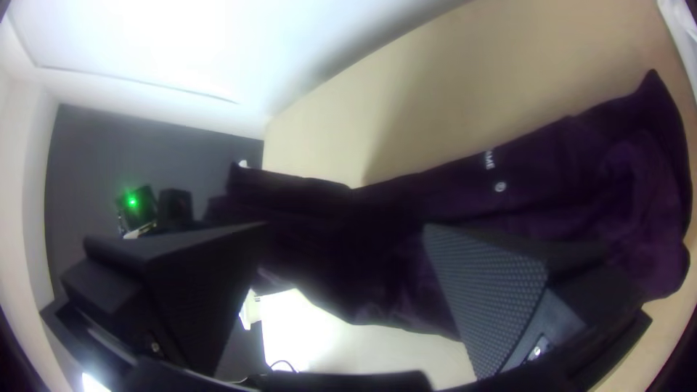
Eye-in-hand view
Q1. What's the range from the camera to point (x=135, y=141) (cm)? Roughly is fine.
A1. Approximately 112 cm

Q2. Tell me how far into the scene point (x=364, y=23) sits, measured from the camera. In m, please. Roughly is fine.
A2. Approximately 0.54 m

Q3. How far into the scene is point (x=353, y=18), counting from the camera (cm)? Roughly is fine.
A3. Approximately 52 cm

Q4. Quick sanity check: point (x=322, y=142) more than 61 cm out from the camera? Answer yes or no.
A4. No

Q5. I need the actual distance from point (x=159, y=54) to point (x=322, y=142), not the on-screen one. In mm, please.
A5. Approximately 677 mm

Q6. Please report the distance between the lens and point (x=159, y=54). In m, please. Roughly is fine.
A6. Approximately 0.58 m

